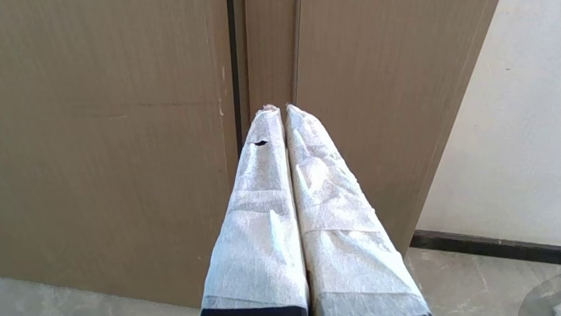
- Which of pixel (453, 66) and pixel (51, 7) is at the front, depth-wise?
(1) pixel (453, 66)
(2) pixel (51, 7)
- (2)
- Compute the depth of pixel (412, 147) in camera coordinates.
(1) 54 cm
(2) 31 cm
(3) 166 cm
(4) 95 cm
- (1)
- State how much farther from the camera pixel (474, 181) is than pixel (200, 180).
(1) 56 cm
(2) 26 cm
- (2)
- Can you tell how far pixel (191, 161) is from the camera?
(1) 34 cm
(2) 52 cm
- (2)
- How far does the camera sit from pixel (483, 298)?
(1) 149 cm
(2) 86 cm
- (2)
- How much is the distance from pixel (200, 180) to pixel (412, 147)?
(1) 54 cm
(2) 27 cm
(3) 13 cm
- (2)
